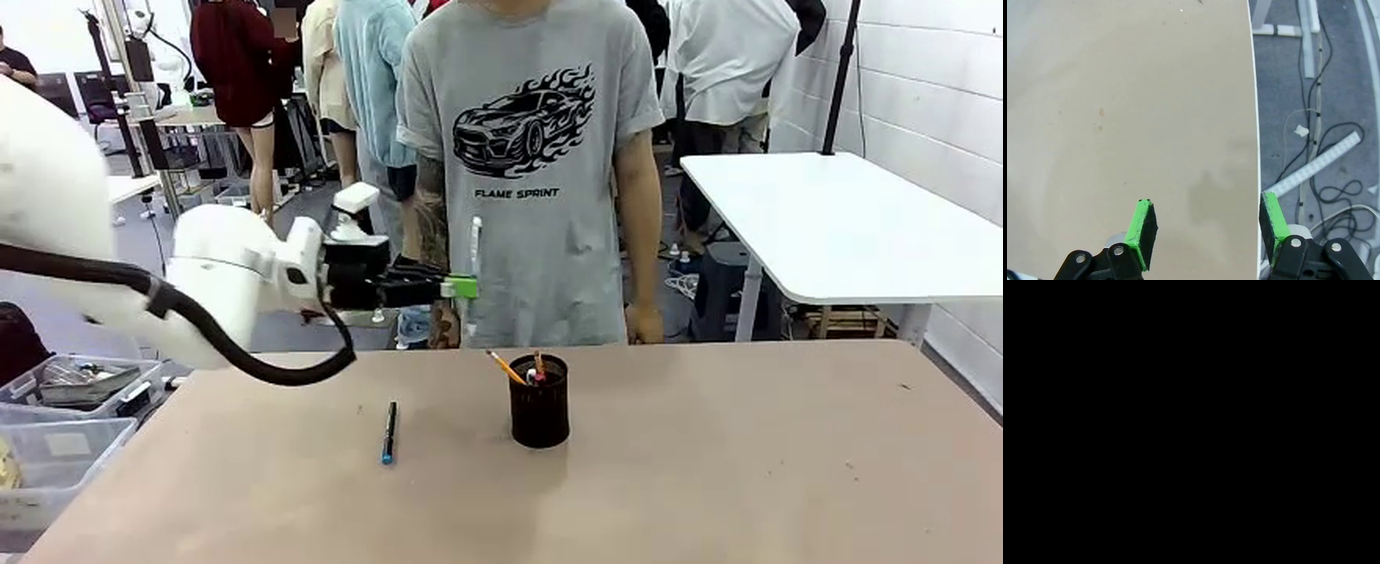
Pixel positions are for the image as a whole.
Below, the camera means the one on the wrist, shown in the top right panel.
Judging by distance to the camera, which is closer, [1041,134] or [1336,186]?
[1041,134]

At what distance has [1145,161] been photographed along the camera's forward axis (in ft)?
1.137

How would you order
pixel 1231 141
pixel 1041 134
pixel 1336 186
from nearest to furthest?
pixel 1231 141 → pixel 1041 134 → pixel 1336 186

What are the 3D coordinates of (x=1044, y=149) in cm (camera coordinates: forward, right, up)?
(36.1, -24.4, -1.3)

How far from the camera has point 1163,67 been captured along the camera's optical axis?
351mm

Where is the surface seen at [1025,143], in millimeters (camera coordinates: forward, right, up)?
(365, -291, -3)

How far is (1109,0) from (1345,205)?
52.97 inches

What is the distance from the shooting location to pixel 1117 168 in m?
0.349

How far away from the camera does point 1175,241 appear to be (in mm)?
339

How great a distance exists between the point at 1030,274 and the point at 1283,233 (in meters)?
0.478

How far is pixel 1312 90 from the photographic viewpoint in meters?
1.180

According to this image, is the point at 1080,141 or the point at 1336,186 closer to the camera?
the point at 1080,141

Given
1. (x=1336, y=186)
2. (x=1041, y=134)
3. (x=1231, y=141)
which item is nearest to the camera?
(x=1231, y=141)

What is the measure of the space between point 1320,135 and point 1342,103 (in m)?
0.231

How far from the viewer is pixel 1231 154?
0.338 m

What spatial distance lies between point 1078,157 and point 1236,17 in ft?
1.045

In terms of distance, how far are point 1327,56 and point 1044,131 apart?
1346mm

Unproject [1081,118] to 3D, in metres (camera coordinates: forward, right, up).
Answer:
(0.358, -0.170, 0.033)

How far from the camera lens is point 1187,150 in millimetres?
342

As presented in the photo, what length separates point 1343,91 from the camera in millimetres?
1162

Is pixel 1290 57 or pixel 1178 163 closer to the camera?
pixel 1178 163

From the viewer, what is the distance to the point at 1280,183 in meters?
1.170

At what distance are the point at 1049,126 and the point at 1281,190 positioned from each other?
3.545 feet
